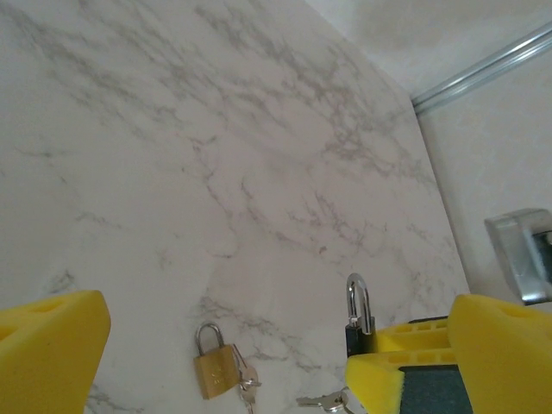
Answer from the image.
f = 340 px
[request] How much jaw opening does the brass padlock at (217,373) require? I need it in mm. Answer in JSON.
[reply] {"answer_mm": 25}
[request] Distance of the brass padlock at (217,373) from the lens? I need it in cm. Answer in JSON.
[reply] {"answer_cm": 20.1}
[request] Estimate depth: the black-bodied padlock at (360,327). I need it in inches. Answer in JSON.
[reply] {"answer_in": 7.4}
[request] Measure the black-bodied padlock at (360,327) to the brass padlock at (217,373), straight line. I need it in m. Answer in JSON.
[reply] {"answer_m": 0.089}
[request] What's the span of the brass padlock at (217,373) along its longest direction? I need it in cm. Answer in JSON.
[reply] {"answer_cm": 4.2}
